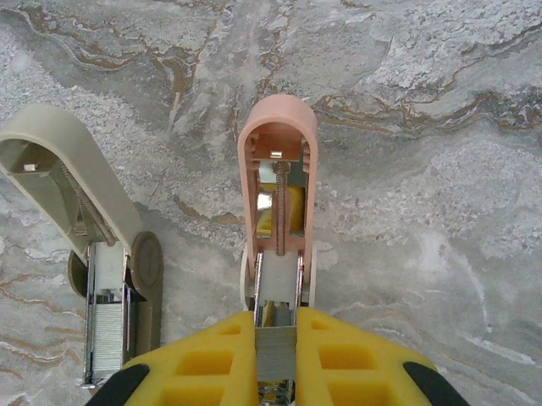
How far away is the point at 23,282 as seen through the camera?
0.493ft

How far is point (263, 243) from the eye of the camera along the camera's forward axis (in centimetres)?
11.7

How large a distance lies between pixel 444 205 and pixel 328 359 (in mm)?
103

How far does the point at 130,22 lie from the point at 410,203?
0.181 meters

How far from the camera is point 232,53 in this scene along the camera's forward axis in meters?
0.175

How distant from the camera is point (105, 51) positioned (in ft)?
0.601

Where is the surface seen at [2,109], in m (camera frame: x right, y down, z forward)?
(-0.146, -0.051, 0.178)

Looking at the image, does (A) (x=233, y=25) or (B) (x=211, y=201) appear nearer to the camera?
(B) (x=211, y=201)

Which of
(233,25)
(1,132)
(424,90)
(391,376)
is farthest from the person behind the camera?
(233,25)

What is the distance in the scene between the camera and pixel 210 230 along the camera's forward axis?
15.0 centimetres

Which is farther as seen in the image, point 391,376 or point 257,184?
point 257,184

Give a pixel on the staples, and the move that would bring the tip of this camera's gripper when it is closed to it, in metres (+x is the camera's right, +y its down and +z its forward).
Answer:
(274, 349), offset (0.000, 0.009, 0.007)

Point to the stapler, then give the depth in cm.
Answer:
(278, 161), 9.5 cm

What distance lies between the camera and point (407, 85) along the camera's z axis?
0.161 meters

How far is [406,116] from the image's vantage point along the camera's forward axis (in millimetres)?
157

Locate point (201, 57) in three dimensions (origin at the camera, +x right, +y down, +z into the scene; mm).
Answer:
(-38, -79, 177)

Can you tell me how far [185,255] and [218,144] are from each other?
0.056 metres

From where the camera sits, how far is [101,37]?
186mm

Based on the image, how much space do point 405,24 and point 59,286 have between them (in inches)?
8.38
